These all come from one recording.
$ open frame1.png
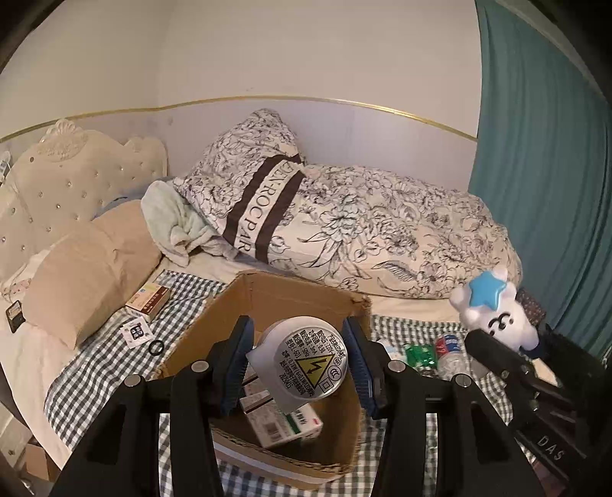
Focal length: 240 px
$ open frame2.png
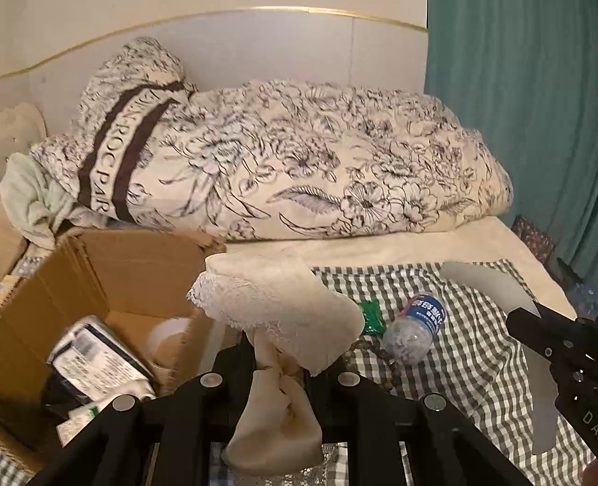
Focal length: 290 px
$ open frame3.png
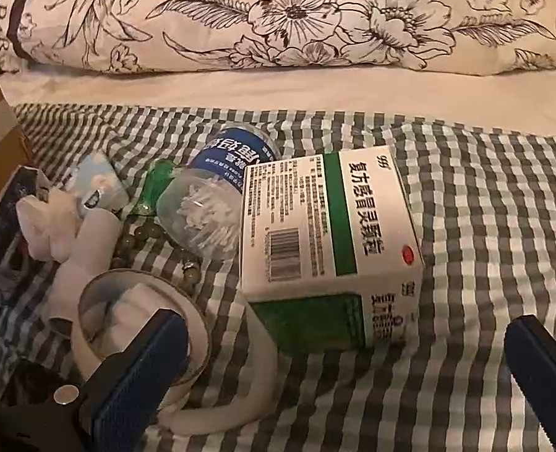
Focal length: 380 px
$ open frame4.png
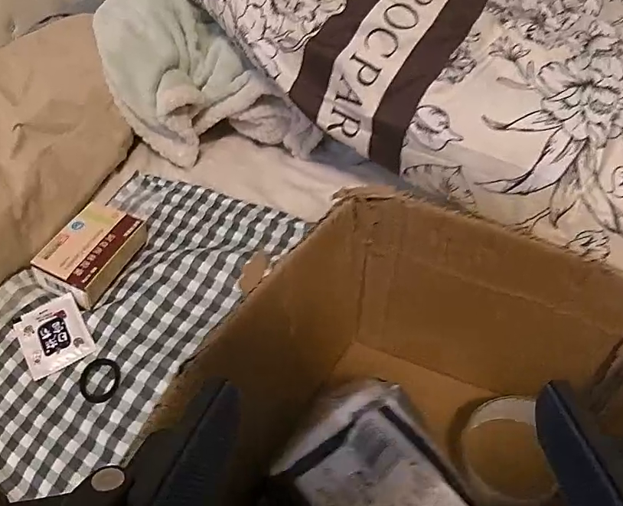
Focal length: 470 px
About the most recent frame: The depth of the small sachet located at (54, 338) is 36.0 centimetres.
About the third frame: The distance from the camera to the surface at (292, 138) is 33.3 centimetres.
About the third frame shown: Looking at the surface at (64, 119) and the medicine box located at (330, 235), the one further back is the surface at (64, 119).
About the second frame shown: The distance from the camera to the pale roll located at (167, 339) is 32.4 centimetres.
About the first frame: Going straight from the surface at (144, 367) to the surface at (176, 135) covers 154.3 centimetres.
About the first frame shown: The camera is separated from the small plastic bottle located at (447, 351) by 38.4 centimetres.
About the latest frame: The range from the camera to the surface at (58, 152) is 46.7 centimetres.
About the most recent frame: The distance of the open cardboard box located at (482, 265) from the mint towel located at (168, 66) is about 46.0 centimetres.
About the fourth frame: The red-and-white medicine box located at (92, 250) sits 41.3 centimetres from the camera.
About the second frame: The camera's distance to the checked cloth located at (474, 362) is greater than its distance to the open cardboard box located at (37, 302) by 10.7 centimetres.
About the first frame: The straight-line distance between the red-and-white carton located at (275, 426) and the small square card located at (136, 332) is 36.6 centimetres.
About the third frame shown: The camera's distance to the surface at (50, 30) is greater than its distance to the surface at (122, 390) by 35.4 centimetres.
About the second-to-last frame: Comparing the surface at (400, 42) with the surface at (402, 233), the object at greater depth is the surface at (400, 42).
